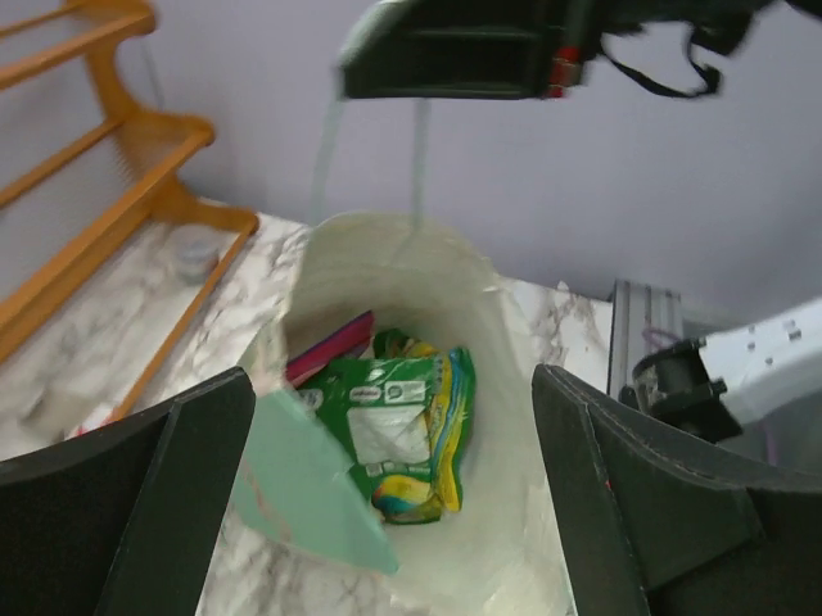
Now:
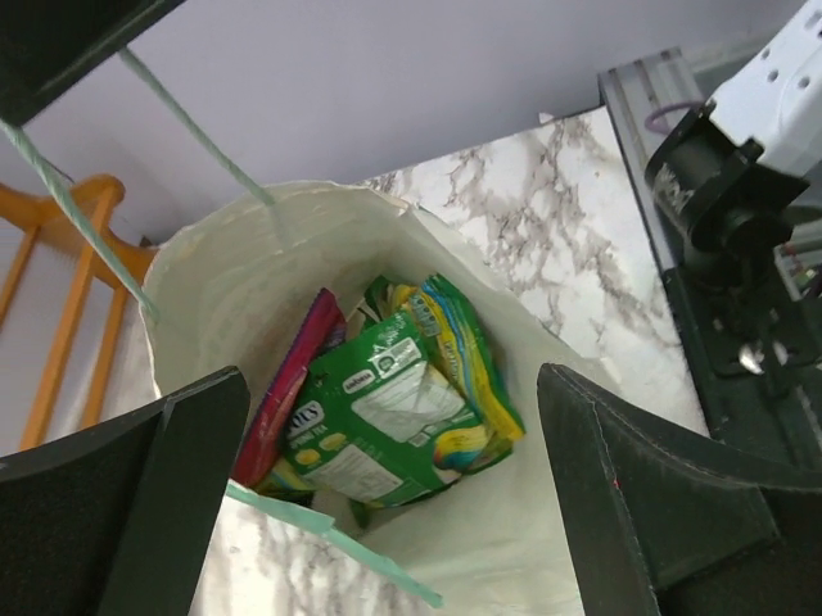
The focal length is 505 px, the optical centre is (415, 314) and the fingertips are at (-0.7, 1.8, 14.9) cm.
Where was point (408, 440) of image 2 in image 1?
[365, 465]
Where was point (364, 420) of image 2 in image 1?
[349, 427]
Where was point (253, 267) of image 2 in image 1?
[353, 263]
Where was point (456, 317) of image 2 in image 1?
[460, 389]
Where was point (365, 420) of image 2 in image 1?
[349, 428]
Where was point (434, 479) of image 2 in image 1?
[368, 510]
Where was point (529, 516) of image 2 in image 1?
[440, 573]
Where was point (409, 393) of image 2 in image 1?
[397, 424]
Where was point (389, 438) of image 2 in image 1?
[355, 453]
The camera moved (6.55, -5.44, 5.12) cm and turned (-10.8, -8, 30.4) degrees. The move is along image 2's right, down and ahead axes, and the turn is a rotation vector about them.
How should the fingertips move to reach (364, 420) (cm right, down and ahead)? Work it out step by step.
In image 1: (349, 427)
Lens distortion: small
With the camera's turn undone = (349, 427) rotated by (10.8, 8, -30.4) degrees = (458, 333)
Parallax in x = 458 - 364 = 94 px
Pixels from centre = 458 - 415 = 43 px
Depth = (focal length × move right - pixels from centre × move ahead) / parallax = (505 × 6.55 - 43 × 5.12) / 94 = (3307.75 - 220.16) / 94 = 3087.59 / 94 = 32.8 cm
Right of the camera = (x - centre x) × depth / focal length = (364 - 415) × 32.8 / 505 = -3.3 cm
Down from the camera = (y - centre y) × depth / focal length = (420 - 314) × 32.8 / 505 = 6.9 cm
Offset = (right, down, depth) - fingertips = (-3.3, 6.9, 32.8) - (-0.7, 1.8, 14.9) = (-2.6, 5.1, 17.9) cm
Between the fingers? no
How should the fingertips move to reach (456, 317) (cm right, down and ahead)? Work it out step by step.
In image 1: (460, 389)
Lens distortion: small
With the camera's turn undone = (460, 389) rotated by (10.8, 8, -30.4) degrees = (537, 246)
Parallax in x = 537 - 456 = 81 px
Pixels from centre = 537 - 415 = 122 px
Depth = (focal length × move right - pixels from centre × move ahead) / parallax = (505 × 6.55 - 122 × 5.12) / 81 = (3307.75 - 624.64) / 81 = 2683.11 / 81 = 33.1 cm
Right of the camera = (x - centre x) × depth / focal length = (456 - 415) × 33.1 / 505 = 2.7 cm
Down from the camera = (y - centre y) × depth / focal length = (317 - 314) × 33.1 / 505 = 0.2 cm
Offset = (right, down, depth) - fingertips = (2.7, 0.2, 33.1) - (-0.7, 1.8, 14.9) = (3.4, -1.6, 18.2) cm
Between the fingers? no
